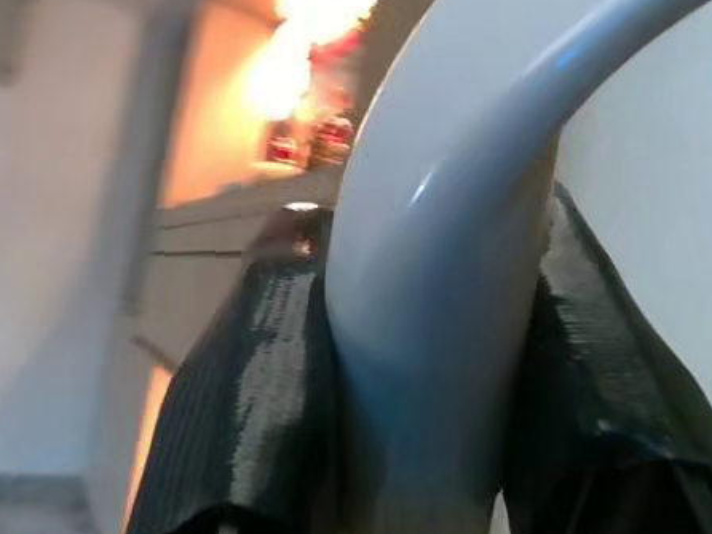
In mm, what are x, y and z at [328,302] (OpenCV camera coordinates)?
(-3, 3, 66)

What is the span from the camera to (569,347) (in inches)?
2.50

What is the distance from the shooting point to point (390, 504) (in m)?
0.072

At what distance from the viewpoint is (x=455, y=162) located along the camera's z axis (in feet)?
0.187

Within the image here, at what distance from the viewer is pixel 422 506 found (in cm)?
7.2

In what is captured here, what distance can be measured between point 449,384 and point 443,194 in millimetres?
19

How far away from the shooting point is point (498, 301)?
0.062 metres

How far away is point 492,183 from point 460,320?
0.043ft

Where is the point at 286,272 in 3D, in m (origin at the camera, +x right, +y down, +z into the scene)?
(-0.007, 0.000, 0.069)

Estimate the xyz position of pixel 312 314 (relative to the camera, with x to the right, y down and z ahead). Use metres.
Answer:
(-0.004, 0.004, 0.065)

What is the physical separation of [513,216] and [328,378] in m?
0.022

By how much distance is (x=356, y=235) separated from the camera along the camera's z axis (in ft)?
0.204

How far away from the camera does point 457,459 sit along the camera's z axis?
0.227ft

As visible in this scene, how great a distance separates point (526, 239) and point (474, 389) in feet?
0.052

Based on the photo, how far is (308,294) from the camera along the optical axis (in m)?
0.066

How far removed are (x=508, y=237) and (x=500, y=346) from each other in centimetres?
1.2

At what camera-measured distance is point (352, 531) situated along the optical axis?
0.075 metres
